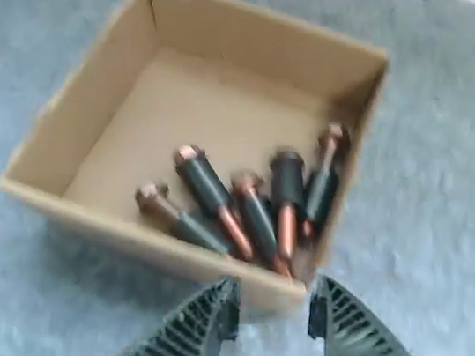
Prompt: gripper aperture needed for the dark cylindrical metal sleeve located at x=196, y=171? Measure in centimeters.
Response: 1.6

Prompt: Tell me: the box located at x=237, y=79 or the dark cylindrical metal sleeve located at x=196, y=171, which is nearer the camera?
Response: dark cylindrical metal sleeve

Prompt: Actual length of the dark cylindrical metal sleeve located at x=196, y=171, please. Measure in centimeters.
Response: 3.4

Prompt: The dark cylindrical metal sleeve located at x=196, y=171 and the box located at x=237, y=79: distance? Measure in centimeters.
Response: 8.5

